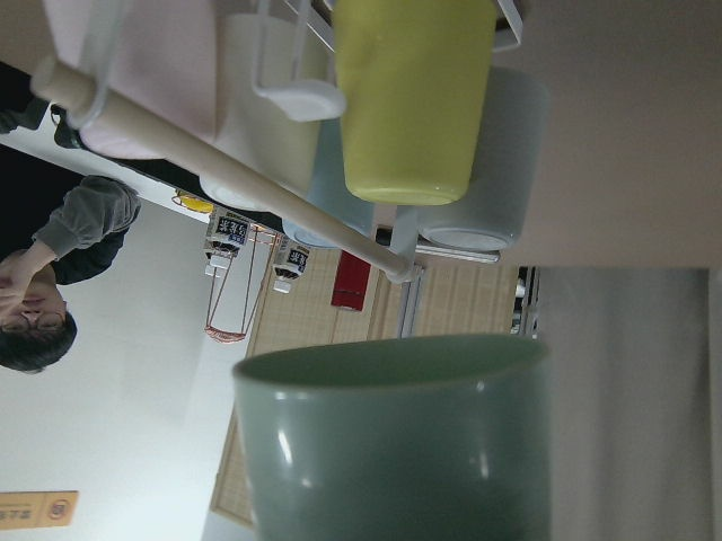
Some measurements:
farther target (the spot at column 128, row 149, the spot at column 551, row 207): The spot at column 551, row 207
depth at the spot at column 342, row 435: 131 mm
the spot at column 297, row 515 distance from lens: 137 mm
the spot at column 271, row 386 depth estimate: 140 mm
